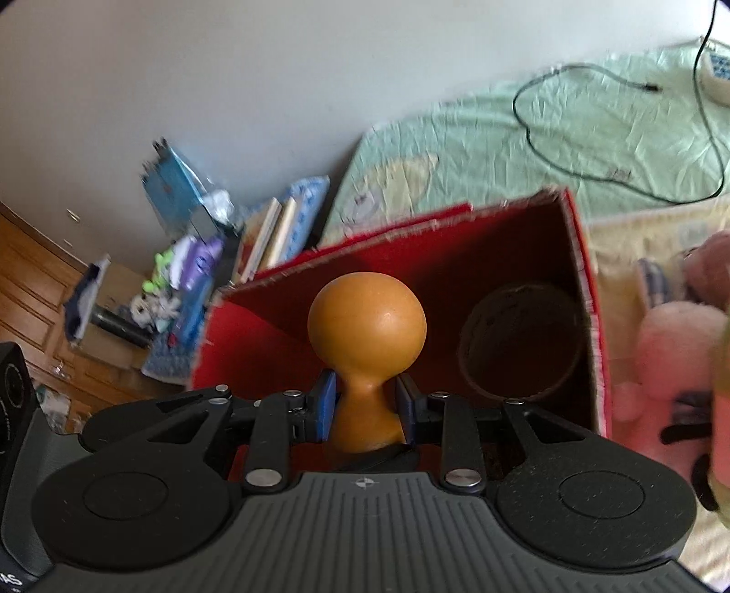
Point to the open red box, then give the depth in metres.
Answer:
(479, 255), 0.194 metres

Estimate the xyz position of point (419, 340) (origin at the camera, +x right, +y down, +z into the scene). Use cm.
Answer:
(2.2, 1.8, 13.8)

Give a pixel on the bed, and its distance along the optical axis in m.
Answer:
(570, 137), 0.307 m

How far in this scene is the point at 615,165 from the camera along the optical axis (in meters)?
0.26

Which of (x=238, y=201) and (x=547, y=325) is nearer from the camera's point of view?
(x=547, y=325)

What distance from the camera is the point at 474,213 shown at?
169 mm

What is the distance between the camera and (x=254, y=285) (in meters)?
0.27

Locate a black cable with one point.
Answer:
(613, 180)

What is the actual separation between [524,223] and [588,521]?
6.00 inches

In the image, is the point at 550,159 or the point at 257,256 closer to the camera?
the point at 550,159

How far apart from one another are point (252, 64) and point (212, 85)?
116mm

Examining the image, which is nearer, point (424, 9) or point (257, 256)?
point (424, 9)

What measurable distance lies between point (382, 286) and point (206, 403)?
8.0cm

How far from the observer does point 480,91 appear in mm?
449

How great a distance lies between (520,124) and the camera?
1.196ft

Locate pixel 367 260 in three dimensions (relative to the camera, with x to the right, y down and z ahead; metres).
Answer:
(0.001, -0.023, 0.218)

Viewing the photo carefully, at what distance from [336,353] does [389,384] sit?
0.03 meters

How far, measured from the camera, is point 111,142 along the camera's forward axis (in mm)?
713

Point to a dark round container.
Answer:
[520, 346]

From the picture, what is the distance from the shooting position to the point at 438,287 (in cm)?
23.3

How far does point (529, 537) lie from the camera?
0.129 feet
